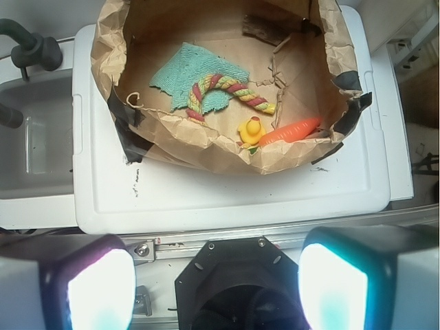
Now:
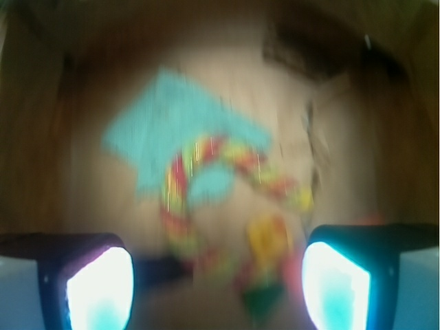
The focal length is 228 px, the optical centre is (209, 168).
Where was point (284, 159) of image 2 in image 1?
[258, 87]
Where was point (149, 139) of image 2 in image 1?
[178, 79]
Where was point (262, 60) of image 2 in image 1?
[242, 35]
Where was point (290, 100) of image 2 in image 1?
[259, 55]
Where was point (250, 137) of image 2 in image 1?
[237, 75]
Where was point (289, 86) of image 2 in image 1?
[258, 48]
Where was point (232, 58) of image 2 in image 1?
[224, 35]
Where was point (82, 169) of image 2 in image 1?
[140, 97]
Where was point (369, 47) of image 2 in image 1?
[302, 20]
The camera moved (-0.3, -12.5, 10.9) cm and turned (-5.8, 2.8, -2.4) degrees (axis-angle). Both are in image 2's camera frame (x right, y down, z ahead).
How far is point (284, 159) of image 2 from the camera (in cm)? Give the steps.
Match in image 1: (258, 87)
Lens distortion: small
Without the rotation = (258, 87) rotated by (5.8, -2.8, 2.4) degrees = (252, 63)
Shift in y = 63 - 159 = -96 px
Pixels from centre = 63 - 168 = -105 px
Depth = (focal length · move down - pixels from centre · move ahead) / shift = (228 · (-12.5) - (-105) · 10.9) / (-96) = (-2850 - (-1144.5)) / (-96) = -1705.5 / (-96) = 17.8 cm
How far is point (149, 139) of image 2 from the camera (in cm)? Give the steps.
Match in image 1: (178, 79)
Lens distortion: small
Without the rotation = (178, 79) rotated by (5.8, -2.8, 2.4) degrees = (169, 49)
Shift in y = 49 - 139 = -90 px
Pixels from centre = 49 - 168 = -119 px
Depth = (focal length · move down - pixels from centre · move ahead) / shift = (228 · (-12.5) - (-119) · 10.9) / (-90) = (-2850 - (-1297.1)) / (-90) = -1552.9 / (-90) = 17.3 cm
